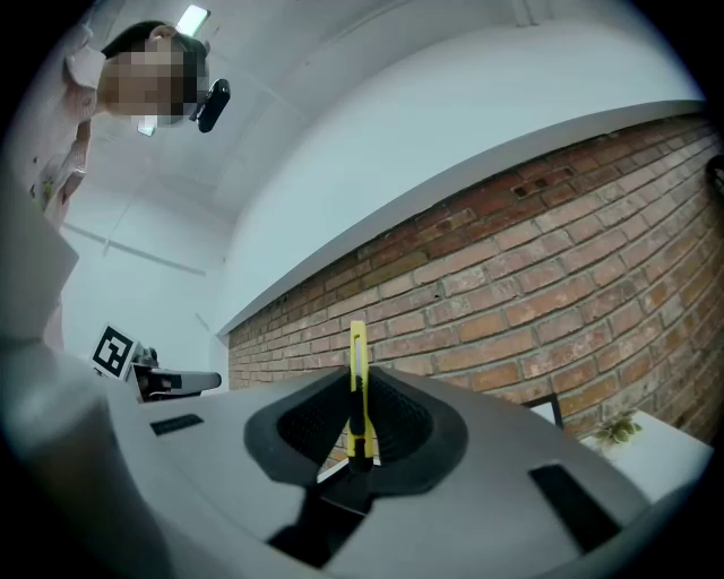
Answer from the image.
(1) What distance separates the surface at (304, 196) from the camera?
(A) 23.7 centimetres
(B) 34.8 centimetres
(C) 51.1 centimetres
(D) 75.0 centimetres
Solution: D
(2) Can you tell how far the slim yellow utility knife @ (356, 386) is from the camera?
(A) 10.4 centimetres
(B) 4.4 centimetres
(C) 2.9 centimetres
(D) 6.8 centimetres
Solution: A
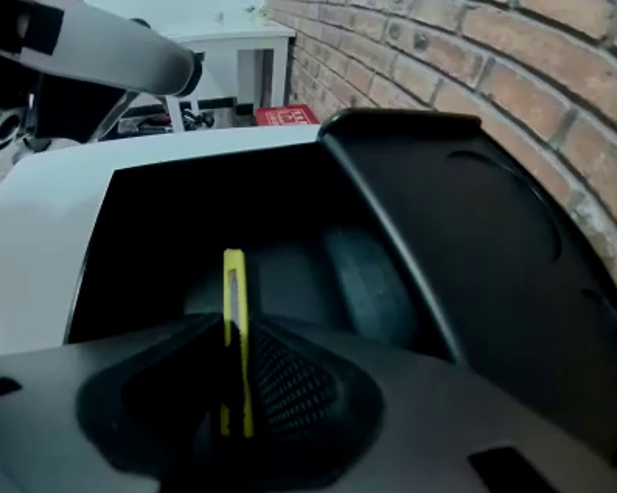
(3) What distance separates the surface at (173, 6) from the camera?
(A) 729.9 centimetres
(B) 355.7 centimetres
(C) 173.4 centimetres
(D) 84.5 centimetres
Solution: D
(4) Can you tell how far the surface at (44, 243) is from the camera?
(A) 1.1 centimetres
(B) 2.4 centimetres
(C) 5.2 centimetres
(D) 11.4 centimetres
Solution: D
